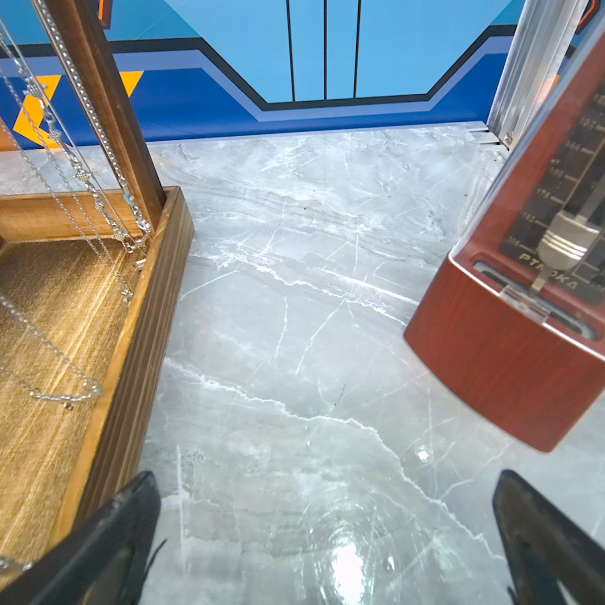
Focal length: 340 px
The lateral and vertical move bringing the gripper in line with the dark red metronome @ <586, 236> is 3.6 inches right and 2.0 inches up.
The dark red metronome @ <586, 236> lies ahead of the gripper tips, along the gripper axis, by 2.2 inches.
